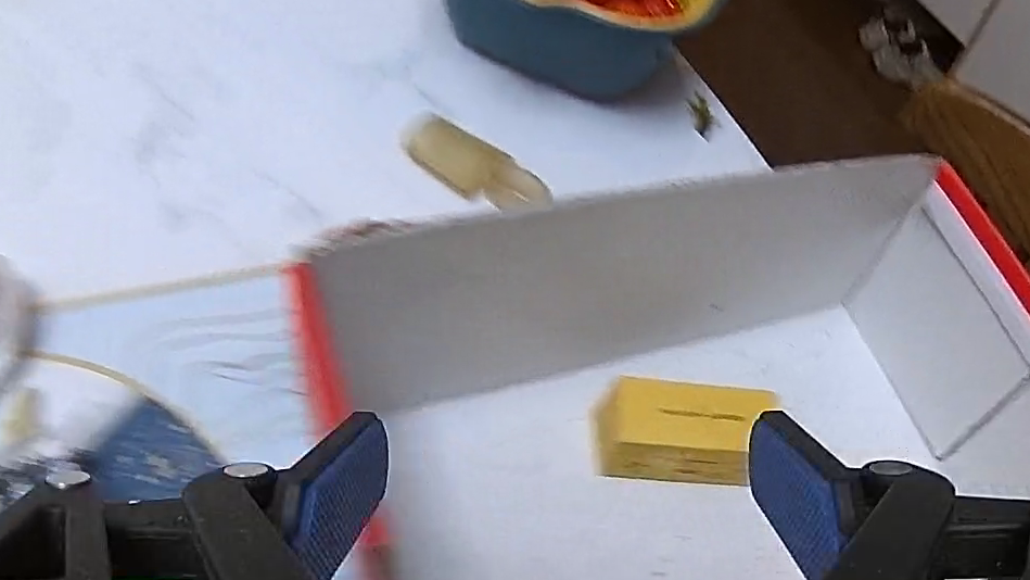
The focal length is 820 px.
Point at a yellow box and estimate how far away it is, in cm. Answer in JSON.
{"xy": [653, 428], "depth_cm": 31.1}
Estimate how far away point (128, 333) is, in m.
0.319
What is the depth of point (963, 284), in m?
0.340
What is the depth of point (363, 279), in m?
0.254
